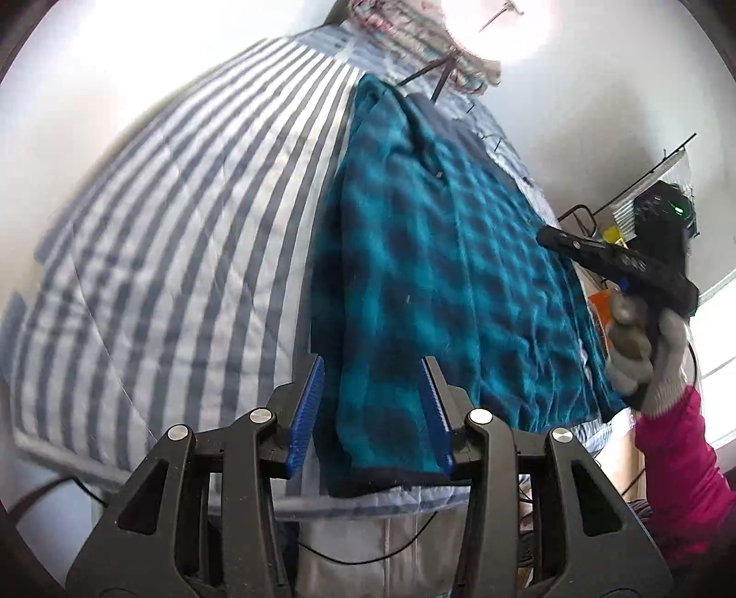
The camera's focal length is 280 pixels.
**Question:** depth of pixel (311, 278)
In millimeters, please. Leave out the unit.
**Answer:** 203

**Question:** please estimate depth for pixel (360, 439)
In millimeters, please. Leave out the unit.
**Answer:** 148

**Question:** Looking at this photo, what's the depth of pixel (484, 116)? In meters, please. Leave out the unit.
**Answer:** 1.111

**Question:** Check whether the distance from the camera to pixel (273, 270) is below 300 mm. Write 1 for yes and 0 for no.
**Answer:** 1

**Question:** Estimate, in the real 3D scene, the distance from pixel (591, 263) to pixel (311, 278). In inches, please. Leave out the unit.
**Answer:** 10.6

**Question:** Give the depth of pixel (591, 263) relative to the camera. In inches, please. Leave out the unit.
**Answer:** 8.4

